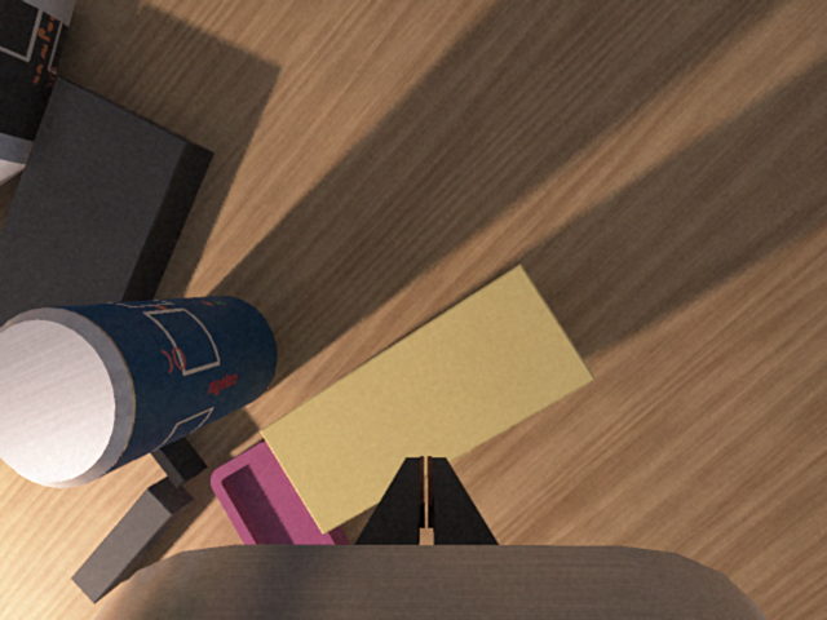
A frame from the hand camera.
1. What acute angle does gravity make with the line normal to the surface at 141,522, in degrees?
Approx. 0 degrees
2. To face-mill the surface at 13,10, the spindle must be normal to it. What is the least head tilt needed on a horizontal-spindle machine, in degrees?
Approx. 28 degrees
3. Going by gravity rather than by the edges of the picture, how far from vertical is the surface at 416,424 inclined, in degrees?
Approx. 90 degrees
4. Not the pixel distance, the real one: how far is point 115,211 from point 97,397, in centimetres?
Approx. 14.2 centimetres
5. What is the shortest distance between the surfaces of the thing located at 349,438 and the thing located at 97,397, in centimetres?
Approx. 2.5 centimetres
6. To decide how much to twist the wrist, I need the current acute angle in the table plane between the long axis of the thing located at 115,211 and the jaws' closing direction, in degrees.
Approx. 63 degrees
